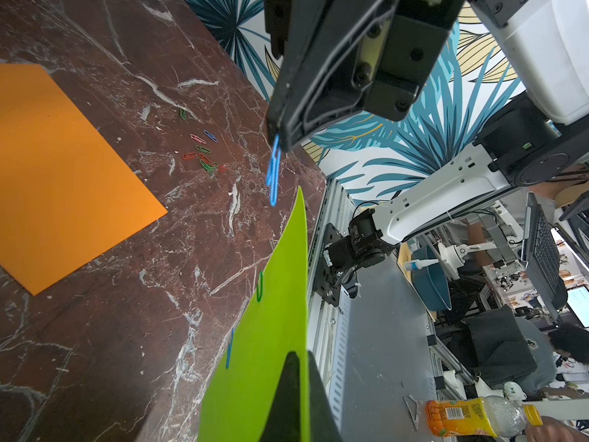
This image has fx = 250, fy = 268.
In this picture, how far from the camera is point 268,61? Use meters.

about 0.659 m

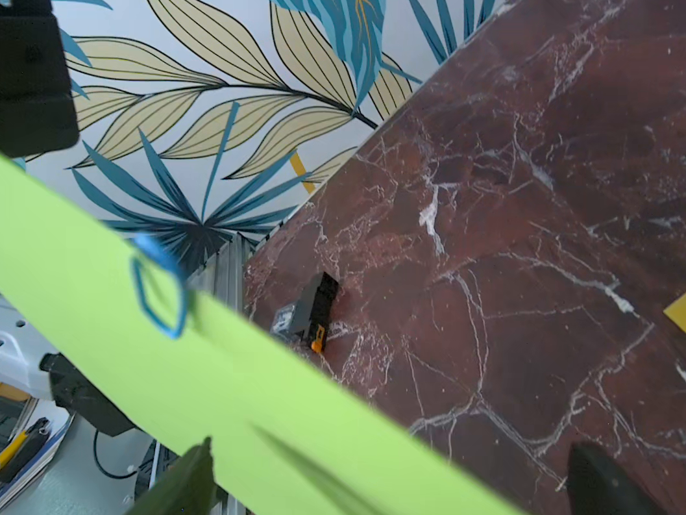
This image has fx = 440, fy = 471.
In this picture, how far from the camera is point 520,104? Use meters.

about 0.407 m

